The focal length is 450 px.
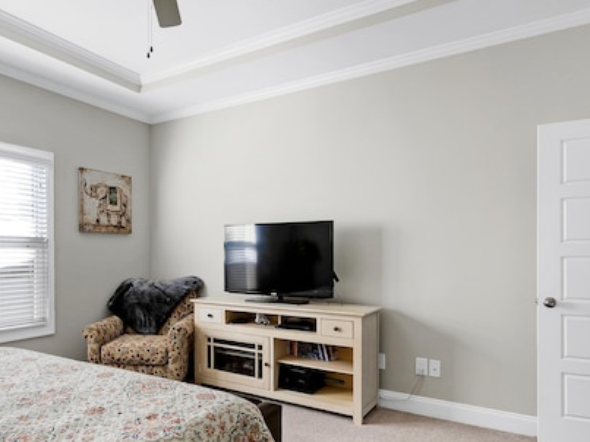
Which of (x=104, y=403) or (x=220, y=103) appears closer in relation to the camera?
(x=104, y=403)

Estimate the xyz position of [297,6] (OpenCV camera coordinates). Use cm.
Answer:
(1, -138, 303)

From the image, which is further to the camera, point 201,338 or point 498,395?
point 201,338

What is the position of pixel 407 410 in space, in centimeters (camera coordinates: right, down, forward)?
(84, 144, 337)

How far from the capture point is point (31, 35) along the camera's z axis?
320 centimetres

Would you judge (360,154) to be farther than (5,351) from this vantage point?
Yes

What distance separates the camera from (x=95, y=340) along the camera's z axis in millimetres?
3642

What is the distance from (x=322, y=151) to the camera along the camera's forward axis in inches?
152

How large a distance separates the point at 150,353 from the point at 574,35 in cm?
374

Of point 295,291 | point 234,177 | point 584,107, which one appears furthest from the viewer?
point 234,177

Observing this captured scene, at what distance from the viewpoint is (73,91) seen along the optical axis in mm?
4001

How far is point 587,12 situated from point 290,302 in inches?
108

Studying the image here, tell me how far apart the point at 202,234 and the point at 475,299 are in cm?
253

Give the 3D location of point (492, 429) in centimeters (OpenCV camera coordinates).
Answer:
(134, 143, 308)

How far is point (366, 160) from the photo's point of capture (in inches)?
145

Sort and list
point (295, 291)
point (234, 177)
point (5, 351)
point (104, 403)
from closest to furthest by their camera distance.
point (104, 403) → point (5, 351) → point (295, 291) → point (234, 177)

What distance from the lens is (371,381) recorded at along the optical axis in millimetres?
3297

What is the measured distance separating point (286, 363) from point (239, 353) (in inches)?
16.7

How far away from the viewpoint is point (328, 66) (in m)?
3.69

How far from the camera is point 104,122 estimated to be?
433 cm

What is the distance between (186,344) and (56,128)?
2.23m

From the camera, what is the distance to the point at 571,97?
10.0 ft

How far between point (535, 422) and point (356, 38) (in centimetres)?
282
